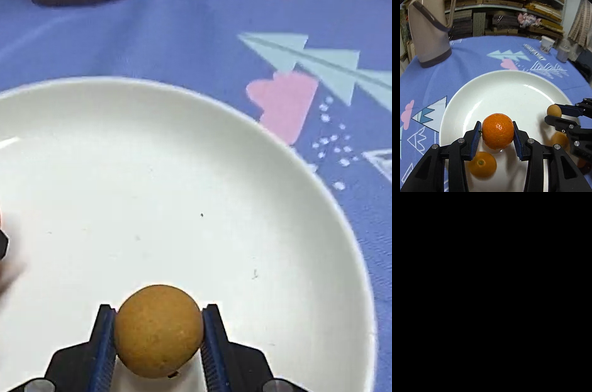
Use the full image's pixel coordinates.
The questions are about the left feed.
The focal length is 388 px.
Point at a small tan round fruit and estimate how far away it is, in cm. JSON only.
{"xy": [157, 337], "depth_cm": 10.5}
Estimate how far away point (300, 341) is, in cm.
13.8
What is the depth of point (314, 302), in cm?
14.2
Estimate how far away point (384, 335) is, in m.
0.152
